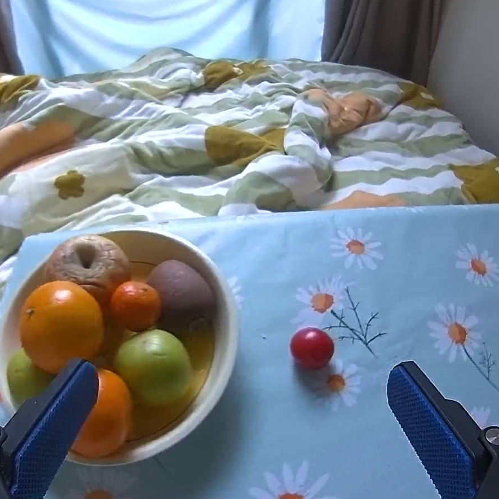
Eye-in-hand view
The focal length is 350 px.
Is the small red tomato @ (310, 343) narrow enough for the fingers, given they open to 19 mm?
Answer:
no
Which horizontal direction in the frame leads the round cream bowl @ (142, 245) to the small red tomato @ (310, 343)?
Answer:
right
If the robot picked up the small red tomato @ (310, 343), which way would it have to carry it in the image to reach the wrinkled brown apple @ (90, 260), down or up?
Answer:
up
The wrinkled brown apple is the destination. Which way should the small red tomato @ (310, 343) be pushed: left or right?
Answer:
left
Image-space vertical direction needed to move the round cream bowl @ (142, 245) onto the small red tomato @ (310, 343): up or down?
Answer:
down
